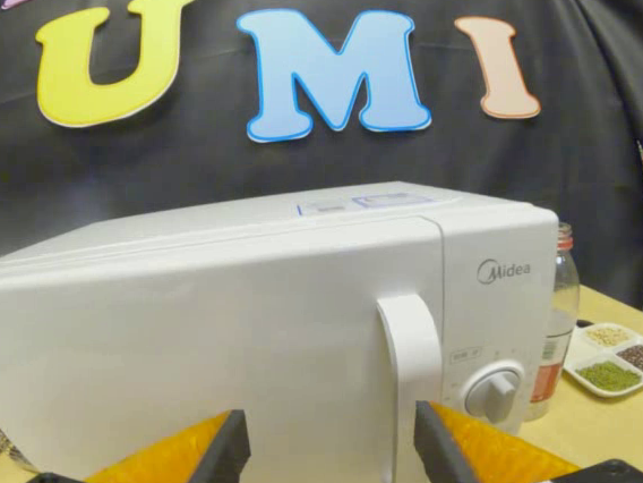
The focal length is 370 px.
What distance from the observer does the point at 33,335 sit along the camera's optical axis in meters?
0.150

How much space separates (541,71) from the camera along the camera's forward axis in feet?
2.260

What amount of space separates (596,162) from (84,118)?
114.2cm

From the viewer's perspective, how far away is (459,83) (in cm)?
66.0

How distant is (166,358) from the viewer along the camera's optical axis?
6.39 inches

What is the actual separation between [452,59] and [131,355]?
80.6cm

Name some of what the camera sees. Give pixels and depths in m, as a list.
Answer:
- upright handle (410, 393): 0.148 m
- white microwave oven (236, 349): 0.165 m

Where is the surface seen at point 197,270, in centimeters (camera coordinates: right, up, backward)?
(-5.6, -1.4, -15.5)

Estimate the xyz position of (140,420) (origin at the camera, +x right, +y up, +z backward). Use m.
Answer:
(-0.106, -0.118, -0.169)

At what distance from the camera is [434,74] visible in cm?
65.0

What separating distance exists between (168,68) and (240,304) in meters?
0.606

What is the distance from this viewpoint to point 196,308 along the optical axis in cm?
15.8

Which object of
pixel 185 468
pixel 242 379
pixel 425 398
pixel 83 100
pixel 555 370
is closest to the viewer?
pixel 185 468

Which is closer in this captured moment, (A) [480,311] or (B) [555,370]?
(A) [480,311]

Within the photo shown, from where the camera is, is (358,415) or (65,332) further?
(358,415)

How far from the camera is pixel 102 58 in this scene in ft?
1.697

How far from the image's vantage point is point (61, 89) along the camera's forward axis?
1.616 feet

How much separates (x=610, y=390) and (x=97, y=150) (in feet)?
2.852
